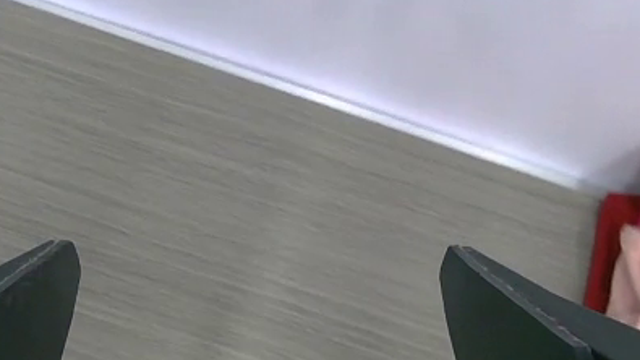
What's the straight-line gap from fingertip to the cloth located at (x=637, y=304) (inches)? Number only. 13.2
